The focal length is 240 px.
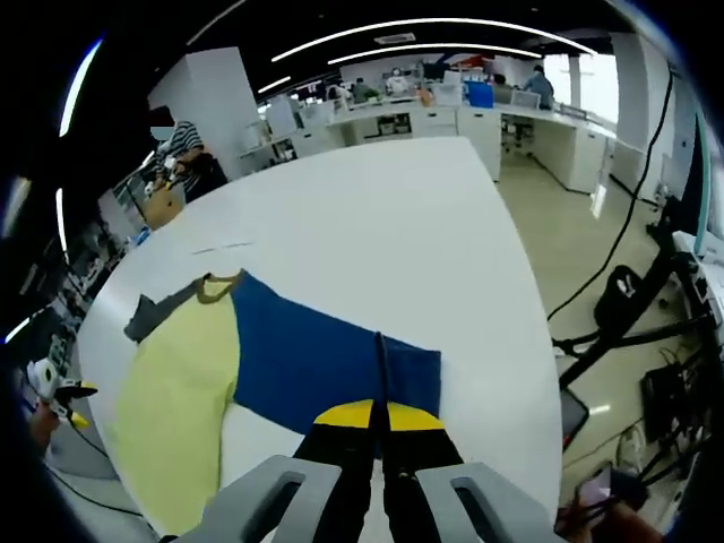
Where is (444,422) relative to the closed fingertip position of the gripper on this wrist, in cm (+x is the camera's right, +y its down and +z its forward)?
(4.7, 5.4, 4.0)

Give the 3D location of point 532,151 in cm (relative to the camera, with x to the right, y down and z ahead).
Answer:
(200.1, -172.3, 213.8)

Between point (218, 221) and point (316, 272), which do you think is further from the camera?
point (218, 221)

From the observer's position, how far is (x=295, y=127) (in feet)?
6.285

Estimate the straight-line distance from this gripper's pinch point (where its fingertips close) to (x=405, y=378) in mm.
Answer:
56

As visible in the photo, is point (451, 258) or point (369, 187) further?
point (369, 187)

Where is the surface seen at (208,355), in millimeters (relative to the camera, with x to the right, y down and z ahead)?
(-213, 88, 249)

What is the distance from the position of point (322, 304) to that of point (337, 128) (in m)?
2.430

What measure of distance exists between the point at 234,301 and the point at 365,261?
20.7cm

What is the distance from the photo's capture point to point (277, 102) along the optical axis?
1700 mm

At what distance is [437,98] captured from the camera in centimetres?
145.2

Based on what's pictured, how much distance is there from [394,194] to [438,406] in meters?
0.391

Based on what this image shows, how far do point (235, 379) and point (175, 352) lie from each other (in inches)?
5.53

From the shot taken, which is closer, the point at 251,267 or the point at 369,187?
the point at 251,267

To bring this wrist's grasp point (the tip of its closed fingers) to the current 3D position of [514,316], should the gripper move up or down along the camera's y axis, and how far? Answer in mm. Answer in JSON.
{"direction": "up", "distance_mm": 26}

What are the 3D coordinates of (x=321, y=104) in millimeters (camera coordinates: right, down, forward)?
(-484, -1750, 1748)

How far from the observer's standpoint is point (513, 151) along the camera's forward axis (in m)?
2.342

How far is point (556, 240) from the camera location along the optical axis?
1271 mm

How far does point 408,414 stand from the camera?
92mm

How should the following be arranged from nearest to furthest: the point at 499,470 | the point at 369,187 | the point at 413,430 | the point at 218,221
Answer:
the point at 413,430 → the point at 499,470 → the point at 369,187 → the point at 218,221

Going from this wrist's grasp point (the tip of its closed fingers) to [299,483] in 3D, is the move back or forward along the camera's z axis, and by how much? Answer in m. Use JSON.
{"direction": "back", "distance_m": 0.076}

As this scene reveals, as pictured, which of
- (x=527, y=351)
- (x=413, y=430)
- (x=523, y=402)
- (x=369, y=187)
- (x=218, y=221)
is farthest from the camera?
(x=218, y=221)

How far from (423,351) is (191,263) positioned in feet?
1.919

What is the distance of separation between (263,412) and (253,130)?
9.452ft

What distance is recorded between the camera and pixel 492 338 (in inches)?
8.23

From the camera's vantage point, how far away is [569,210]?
143.3 cm

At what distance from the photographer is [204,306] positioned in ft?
1.091
